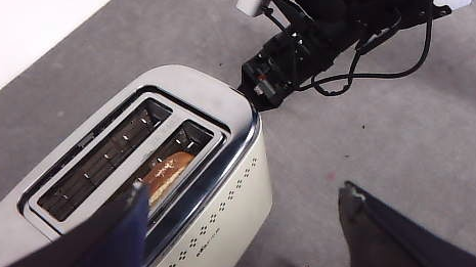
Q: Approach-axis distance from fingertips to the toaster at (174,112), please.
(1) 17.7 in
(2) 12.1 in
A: (2)
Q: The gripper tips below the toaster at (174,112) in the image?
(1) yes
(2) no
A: (1)
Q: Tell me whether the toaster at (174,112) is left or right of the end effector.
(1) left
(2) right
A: (1)
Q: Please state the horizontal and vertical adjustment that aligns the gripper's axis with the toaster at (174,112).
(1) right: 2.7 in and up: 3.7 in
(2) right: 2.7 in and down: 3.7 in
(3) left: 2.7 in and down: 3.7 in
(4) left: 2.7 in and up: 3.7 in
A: (3)
